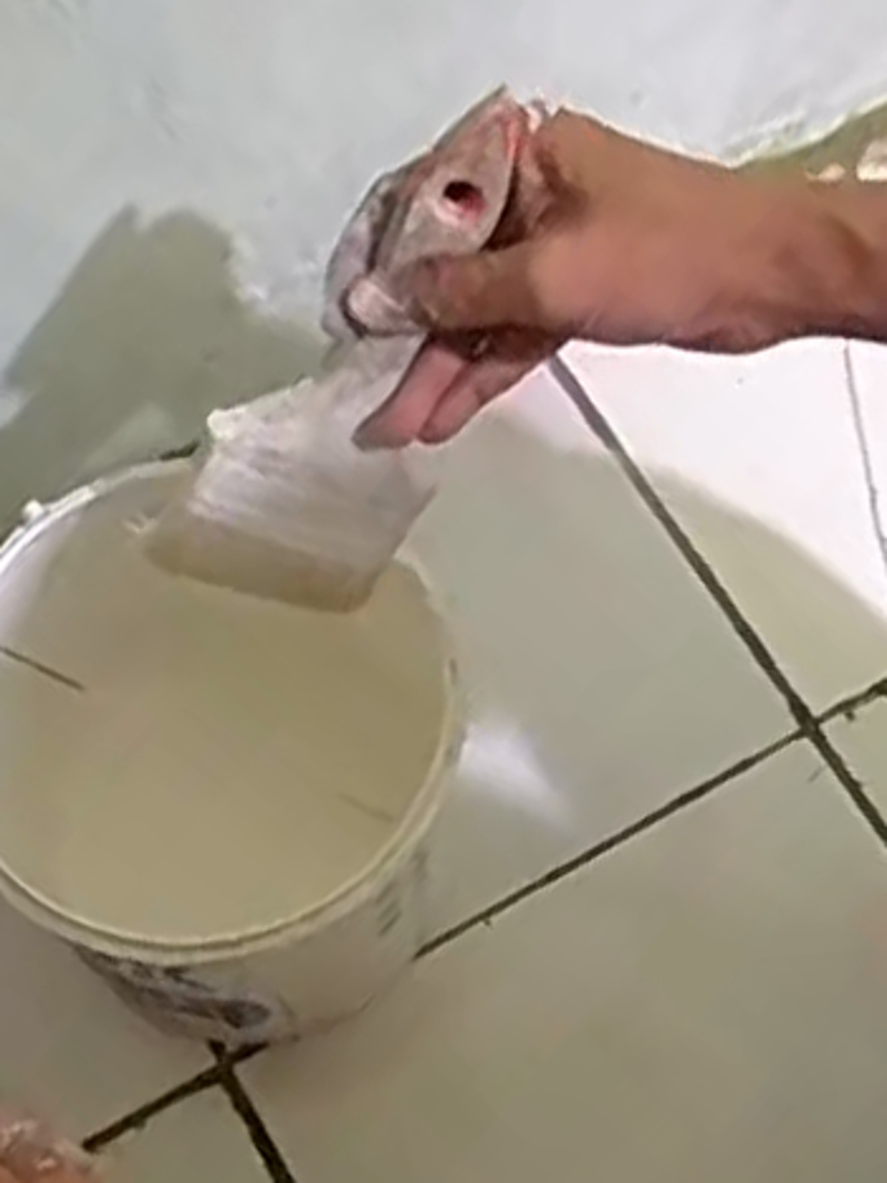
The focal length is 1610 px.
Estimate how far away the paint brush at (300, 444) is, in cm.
48.6
